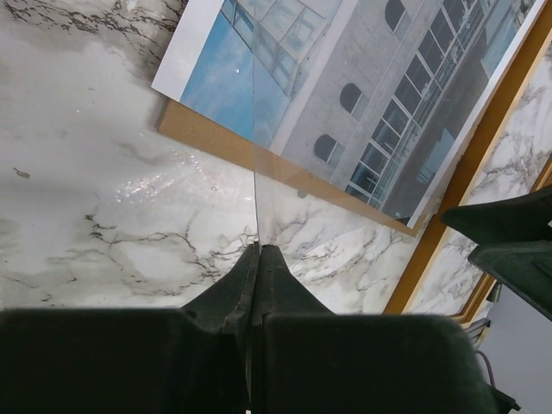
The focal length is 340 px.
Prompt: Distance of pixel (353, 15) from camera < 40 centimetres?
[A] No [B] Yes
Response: B

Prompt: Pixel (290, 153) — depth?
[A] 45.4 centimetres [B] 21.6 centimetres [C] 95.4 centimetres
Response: B

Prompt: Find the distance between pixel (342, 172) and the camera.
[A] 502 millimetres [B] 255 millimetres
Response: B

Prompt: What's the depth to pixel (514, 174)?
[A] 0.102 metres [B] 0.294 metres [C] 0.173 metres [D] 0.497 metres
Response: D

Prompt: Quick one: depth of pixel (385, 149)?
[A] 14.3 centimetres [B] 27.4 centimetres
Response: B

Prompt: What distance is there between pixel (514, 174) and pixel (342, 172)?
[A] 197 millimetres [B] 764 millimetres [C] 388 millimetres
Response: C

